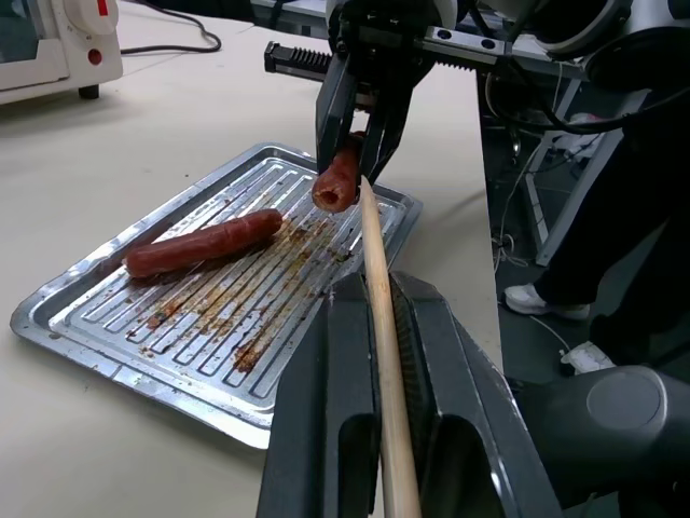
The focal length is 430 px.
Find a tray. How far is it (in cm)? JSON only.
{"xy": [202, 339], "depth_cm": 18.6}
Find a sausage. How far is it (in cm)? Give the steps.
Pixel: (221, 240)
Endpoints: (127, 268), (281, 220)
Apparent size = √((281 − 127)² + (268 − 220)²) = 161 px
Real size ≈ 8.6 cm
Depth = focal length × real size / apparent size = 430 × 8.6 / 161 = 23.0 cm
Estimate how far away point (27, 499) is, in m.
0.13
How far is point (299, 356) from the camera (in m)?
0.07
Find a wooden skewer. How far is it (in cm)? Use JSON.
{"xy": [401, 496], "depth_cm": 6.1}
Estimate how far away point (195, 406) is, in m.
0.16
